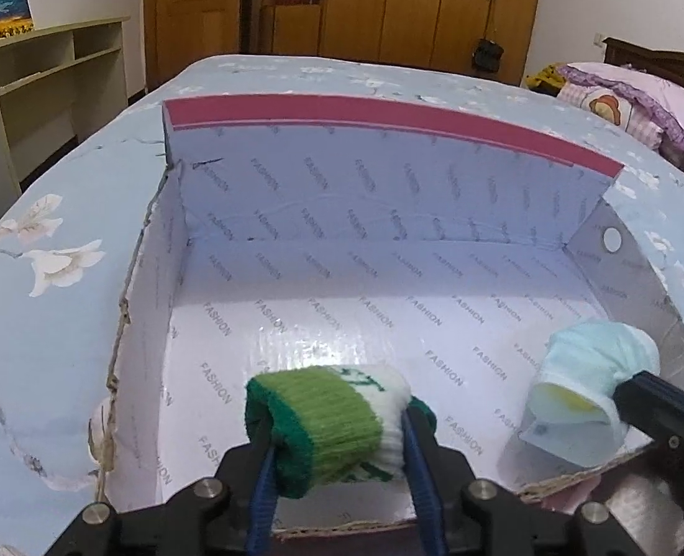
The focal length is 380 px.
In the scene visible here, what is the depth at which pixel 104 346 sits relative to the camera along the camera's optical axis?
0.525 ft

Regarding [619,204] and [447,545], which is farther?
[619,204]

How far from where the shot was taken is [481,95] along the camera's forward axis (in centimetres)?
90.8

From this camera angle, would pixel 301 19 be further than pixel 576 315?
Yes

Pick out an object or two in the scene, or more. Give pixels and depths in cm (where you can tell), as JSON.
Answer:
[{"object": "open cardboard box", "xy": [358, 192], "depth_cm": 21.3}, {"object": "shelf", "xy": [17, 74]}, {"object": "mask", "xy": [582, 385], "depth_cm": 12.9}]

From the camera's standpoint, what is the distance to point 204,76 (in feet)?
2.548

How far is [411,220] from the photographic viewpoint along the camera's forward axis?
0.766 ft

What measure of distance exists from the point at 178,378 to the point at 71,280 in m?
0.108

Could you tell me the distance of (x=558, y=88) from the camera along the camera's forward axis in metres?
1.736

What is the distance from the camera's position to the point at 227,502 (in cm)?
6.9

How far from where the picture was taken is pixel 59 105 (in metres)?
1.411

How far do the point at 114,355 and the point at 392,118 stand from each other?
16.2 centimetres

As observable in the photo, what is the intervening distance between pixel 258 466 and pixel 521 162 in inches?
8.25

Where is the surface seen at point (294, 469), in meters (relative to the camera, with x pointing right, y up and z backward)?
(-0.013, -0.051, -0.093)

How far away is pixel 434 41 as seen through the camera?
2.383 m

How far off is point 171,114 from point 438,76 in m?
1.200

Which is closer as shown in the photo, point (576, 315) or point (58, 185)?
point (576, 315)

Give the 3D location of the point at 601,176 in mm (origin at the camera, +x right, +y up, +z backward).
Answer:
(171, 73, -205)
